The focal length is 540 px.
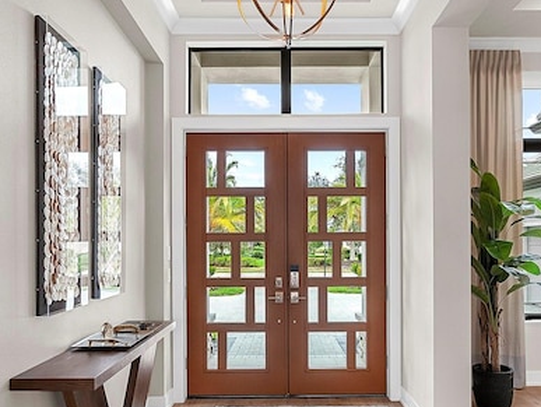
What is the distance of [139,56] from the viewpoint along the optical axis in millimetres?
4179

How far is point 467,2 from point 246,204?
229cm

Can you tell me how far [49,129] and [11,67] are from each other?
13.3 inches

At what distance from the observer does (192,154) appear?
469 cm

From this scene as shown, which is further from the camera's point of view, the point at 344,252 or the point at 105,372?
the point at 344,252

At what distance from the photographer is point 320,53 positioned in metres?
4.79

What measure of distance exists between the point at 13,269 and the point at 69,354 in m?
0.61

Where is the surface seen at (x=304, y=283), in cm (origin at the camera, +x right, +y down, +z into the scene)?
(29, 68, 460)

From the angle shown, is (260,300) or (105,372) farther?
(260,300)

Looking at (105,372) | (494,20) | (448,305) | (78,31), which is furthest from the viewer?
(494,20)

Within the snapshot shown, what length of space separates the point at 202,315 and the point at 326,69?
238cm

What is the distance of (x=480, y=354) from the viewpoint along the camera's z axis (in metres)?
4.50

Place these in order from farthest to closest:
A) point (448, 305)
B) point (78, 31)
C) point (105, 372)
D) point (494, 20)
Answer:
1. point (494, 20)
2. point (448, 305)
3. point (78, 31)
4. point (105, 372)

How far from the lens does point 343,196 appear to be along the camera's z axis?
15.2 ft

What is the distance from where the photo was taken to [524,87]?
4953 millimetres

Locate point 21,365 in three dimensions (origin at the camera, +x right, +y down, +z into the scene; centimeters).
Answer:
(-101, 66, 219)

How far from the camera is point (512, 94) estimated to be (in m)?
4.72

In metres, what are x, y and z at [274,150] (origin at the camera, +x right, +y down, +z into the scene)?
(0.04, -0.45, 4.67)

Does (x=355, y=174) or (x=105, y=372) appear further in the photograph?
(x=355, y=174)

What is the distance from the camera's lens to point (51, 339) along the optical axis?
97.5 inches

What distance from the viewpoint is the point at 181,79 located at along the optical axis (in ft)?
15.2

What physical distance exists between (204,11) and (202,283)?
221cm

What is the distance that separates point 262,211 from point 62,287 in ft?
7.67
